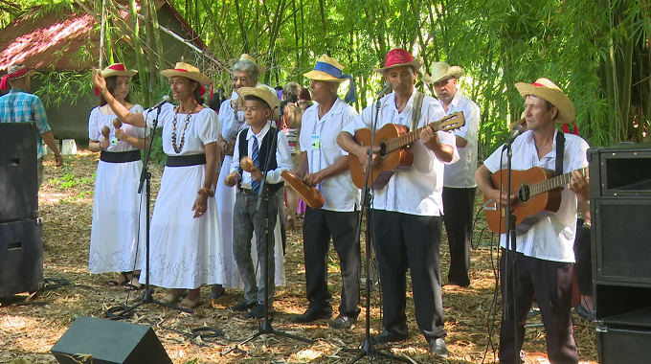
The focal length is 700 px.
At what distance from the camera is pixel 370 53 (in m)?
11.9

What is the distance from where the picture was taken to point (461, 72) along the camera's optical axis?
644 centimetres

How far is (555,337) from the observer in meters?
3.75

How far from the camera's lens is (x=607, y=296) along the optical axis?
308cm

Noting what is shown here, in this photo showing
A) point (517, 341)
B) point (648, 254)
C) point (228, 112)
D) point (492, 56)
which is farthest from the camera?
point (492, 56)

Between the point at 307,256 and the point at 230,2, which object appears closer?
the point at 307,256

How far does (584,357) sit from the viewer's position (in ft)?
14.6

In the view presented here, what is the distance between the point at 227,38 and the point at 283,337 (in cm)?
1146

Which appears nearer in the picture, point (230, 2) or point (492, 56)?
point (492, 56)

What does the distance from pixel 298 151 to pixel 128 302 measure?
3147mm

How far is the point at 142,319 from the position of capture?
5379 millimetres

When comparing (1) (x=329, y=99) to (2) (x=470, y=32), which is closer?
(1) (x=329, y=99)

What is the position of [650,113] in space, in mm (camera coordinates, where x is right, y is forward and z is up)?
(2284, 4953, 481)

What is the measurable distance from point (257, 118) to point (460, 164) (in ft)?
6.45

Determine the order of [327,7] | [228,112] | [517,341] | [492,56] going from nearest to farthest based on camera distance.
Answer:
[517,341] → [228,112] → [492,56] → [327,7]

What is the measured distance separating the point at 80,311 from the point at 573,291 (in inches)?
149

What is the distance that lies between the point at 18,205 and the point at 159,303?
143 centimetres

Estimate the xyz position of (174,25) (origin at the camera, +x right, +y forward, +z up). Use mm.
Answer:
(-3988, 18641, 4140)

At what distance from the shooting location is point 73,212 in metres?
10.5

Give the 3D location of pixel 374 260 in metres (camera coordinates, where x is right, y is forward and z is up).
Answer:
(0.35, 5.02, -0.56)

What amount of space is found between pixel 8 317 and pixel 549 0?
486 cm

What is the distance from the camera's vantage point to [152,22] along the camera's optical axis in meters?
12.0

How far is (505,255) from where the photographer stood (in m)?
3.77
